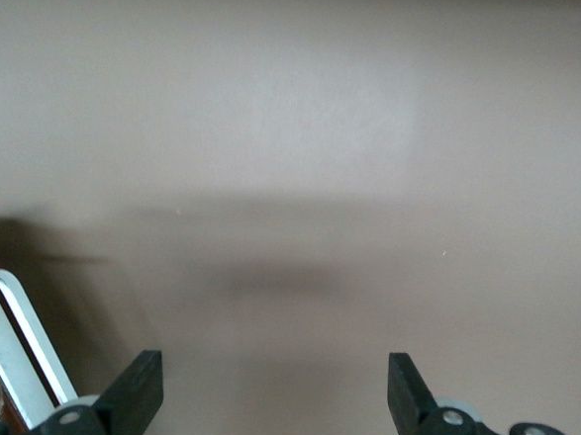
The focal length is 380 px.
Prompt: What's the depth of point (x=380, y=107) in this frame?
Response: Point (x=380, y=107) sits about 43.8 cm away.

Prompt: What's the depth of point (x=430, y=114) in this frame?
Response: Point (x=430, y=114) sits about 43.8 cm away.

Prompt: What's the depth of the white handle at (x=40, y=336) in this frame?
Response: The white handle at (x=40, y=336) sits about 34.7 cm away.

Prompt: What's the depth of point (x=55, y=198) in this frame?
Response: Point (x=55, y=198) sits about 47.4 cm away.

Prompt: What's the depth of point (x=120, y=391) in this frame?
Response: Point (x=120, y=391) sits about 11.7 cm away.

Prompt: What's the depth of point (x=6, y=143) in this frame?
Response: Point (x=6, y=143) sits about 46.3 cm away.

